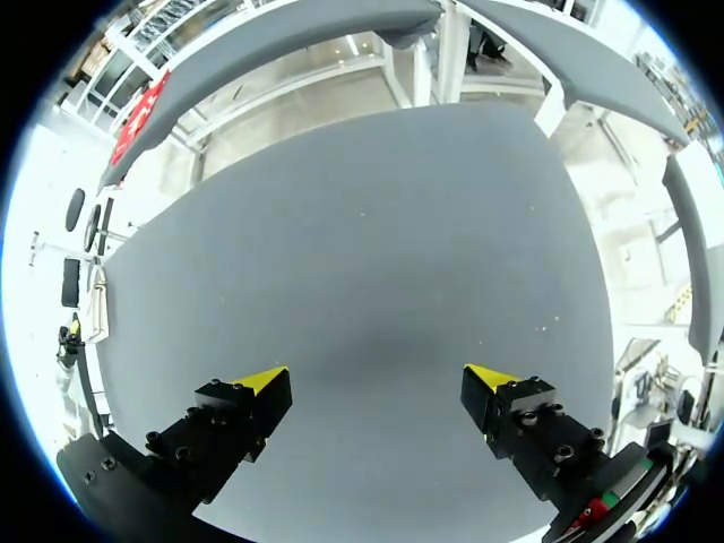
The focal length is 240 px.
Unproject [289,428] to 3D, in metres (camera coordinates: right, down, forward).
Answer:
(-0.098, 0.168, 0.222)

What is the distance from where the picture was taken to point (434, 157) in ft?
0.800

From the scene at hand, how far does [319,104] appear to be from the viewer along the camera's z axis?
1195 mm

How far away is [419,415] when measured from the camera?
208 mm

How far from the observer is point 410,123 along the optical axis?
25.5 centimetres

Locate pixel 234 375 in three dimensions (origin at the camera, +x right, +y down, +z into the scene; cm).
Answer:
(-17.1, 11.5, 23.9)

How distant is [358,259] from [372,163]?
115mm

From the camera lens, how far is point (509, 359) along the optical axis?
204mm

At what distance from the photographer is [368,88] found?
1169mm

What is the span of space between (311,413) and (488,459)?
20.5cm

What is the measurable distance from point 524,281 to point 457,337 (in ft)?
0.304

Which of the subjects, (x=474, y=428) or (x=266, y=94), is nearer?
(x=474, y=428)

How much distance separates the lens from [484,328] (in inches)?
8.37

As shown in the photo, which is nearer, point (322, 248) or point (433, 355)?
point (433, 355)

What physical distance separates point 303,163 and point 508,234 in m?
0.253

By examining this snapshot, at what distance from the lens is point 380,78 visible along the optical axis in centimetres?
117.6

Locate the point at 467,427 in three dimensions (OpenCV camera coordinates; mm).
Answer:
(95, 151, 199)

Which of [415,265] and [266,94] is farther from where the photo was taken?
[266,94]

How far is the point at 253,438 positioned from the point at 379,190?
0.797ft

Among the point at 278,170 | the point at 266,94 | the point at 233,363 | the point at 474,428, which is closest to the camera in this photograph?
the point at 474,428

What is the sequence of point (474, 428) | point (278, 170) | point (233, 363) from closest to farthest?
point (474, 428) → point (233, 363) → point (278, 170)

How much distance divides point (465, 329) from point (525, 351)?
0.239 feet

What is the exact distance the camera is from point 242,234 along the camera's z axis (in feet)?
0.860
